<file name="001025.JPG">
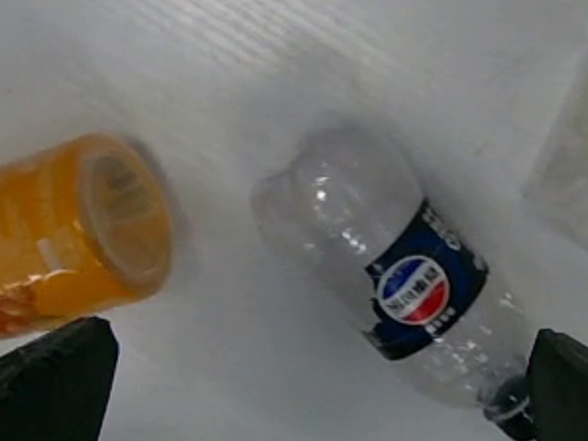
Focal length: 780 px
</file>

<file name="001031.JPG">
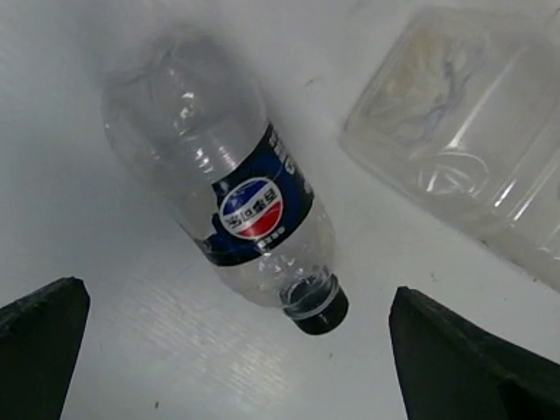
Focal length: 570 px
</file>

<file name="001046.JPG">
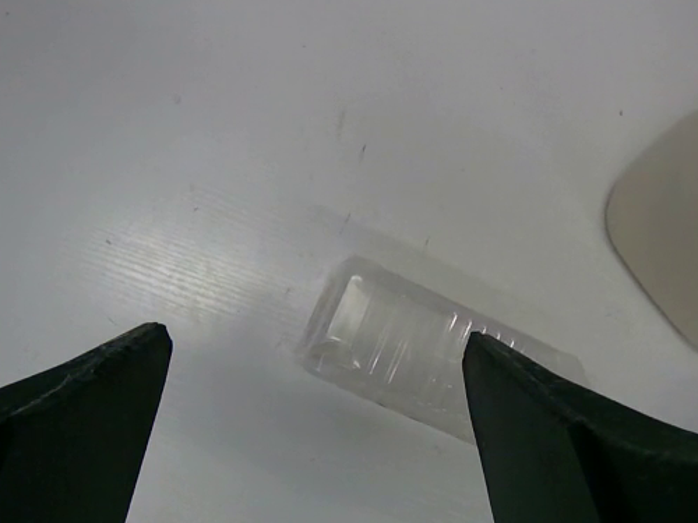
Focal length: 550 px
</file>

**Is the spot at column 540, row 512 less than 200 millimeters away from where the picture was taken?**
yes

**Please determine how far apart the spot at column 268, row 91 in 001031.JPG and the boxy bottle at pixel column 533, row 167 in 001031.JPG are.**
118 millimeters

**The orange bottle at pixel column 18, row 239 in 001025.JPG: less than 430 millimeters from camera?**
yes

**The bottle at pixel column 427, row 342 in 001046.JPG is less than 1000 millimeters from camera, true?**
yes

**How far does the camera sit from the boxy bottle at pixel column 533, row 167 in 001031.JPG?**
Close to 229 millimeters.

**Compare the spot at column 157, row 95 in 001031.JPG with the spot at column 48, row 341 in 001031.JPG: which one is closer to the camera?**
The spot at column 48, row 341 in 001031.JPG is closest.

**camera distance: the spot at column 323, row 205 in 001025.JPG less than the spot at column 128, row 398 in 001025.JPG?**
yes

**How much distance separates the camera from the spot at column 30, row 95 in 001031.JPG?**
The camera is 232 millimeters from the spot at column 30, row 95 in 001031.JPG.

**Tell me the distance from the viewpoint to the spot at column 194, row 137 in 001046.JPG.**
Close to 398 millimeters.

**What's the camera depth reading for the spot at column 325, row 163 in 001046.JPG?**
About 414 millimeters.

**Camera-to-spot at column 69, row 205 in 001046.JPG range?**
Depth: 378 millimeters.

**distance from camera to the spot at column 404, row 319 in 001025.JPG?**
I'd say 285 millimeters.

